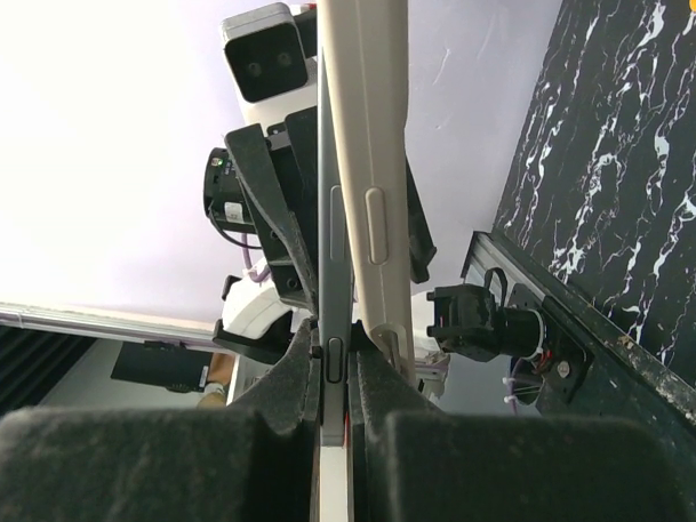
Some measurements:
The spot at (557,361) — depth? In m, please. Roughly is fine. Depth: 0.54 metres.
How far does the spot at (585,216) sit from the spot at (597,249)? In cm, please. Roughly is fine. roughly 5 centimetres
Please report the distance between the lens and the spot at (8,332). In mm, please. It's about 2828 millimetres away.
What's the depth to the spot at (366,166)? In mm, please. Around 81 millimetres.
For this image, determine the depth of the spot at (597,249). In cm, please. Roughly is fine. I'd say 50 centimetres.
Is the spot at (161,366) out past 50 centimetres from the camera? Yes
